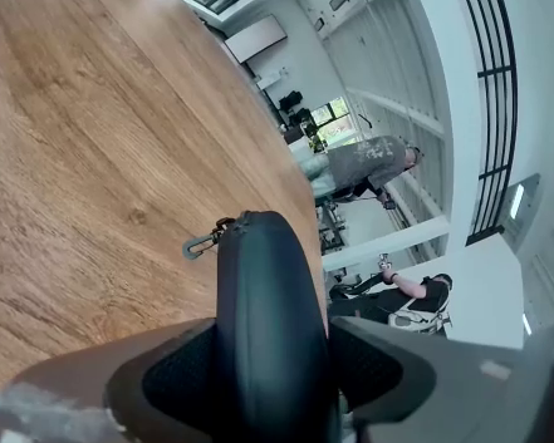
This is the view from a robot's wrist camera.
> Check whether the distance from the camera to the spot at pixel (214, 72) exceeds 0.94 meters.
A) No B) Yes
A
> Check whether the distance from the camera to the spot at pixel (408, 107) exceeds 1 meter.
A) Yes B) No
A
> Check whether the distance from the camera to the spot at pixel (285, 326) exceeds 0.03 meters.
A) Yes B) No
A
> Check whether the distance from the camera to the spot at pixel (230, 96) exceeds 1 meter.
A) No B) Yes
A
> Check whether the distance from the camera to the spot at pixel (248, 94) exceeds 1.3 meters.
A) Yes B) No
B
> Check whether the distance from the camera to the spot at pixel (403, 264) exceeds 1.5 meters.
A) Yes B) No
A
